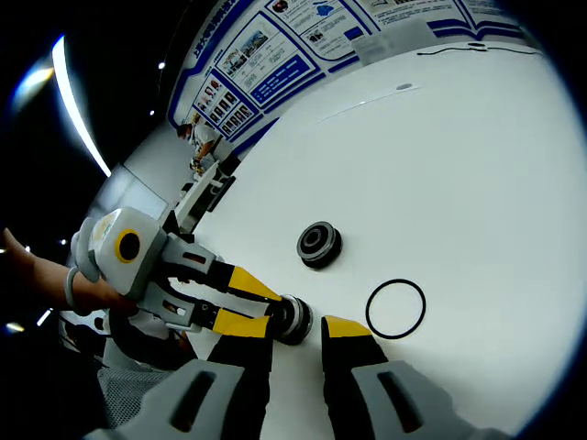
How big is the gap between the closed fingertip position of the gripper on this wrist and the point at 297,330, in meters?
0.020

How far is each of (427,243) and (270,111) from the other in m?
2.808

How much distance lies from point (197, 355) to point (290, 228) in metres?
0.234

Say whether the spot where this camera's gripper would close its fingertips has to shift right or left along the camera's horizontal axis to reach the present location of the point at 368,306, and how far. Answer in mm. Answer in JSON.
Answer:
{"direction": "right", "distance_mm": 47}

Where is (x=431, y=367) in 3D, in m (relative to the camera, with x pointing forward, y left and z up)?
(0.070, -0.079, -0.082)

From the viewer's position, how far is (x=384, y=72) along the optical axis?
1.407 feet

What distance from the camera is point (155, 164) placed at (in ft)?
10.480

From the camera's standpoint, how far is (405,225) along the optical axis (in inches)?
5.62

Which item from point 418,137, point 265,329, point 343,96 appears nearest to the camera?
point 265,329

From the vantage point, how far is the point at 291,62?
5.278 feet

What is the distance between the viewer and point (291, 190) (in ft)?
1.019

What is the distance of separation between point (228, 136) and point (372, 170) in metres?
3.514

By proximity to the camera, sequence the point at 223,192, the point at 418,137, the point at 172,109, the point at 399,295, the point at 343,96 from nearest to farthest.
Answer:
the point at 399,295 → the point at 418,137 → the point at 343,96 → the point at 223,192 → the point at 172,109

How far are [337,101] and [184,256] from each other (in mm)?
572

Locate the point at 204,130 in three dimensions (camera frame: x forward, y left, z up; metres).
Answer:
(1.849, 1.058, 1.113)

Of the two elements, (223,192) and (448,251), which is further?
(223,192)

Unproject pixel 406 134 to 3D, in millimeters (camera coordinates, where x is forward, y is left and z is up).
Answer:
(203, -143, 122)

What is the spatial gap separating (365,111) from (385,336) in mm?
386

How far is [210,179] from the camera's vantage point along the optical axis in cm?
191.1

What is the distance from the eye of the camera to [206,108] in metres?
2.604

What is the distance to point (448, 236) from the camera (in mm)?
111

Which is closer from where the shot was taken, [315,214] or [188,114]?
[315,214]

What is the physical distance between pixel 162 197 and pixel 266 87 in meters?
3.038

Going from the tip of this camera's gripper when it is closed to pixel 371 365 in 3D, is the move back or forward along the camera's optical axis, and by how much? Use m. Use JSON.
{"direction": "back", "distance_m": 0.062}

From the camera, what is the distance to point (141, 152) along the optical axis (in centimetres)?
294.9

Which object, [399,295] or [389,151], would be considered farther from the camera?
[389,151]

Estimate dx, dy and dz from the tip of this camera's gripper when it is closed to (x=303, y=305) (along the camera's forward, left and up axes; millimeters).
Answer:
(21, -1, -1)
